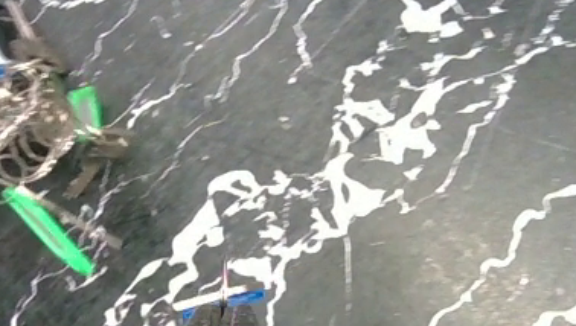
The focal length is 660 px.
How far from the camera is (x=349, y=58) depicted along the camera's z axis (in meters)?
0.296

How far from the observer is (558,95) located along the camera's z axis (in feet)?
0.903

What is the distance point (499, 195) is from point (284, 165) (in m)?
0.089

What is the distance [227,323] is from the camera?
12.5 cm

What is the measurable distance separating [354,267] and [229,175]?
68 millimetres

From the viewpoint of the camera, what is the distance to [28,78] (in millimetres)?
249

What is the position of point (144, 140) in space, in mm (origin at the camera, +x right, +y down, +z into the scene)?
(-66, -10, 304)

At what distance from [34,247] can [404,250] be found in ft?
0.555

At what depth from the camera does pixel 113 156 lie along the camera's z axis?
11.93 inches

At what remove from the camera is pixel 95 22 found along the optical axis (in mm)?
325

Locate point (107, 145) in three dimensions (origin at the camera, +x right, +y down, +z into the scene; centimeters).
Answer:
(-8.2, -0.8, 30.0)

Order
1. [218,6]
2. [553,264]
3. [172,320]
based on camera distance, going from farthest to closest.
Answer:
[218,6], [172,320], [553,264]

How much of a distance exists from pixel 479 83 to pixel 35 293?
217 mm

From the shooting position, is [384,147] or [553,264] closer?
[553,264]

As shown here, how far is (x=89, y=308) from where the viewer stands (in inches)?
11.38

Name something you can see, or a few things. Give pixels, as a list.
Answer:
- blue key (252, 297)

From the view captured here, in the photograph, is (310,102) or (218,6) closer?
(310,102)

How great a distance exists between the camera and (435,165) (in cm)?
27.7
